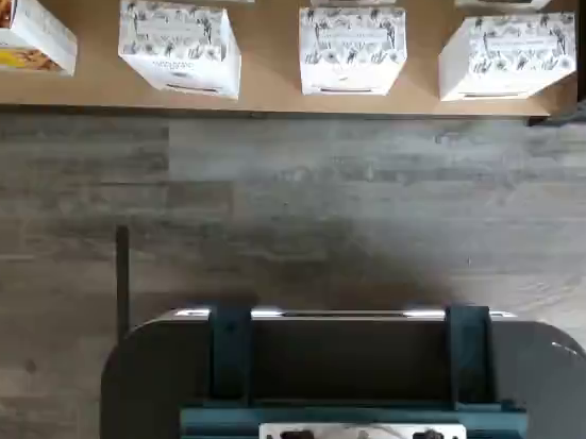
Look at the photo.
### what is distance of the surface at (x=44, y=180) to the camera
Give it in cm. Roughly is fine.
101 centimetres.

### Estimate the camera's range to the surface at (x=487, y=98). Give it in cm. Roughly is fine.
90 centimetres.

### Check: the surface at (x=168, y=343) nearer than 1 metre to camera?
Yes.

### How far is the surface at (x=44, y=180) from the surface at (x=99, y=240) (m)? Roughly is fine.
0.13 metres.

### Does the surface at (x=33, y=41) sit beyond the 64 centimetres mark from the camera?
Yes.

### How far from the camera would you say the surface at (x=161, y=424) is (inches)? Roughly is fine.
26 inches.

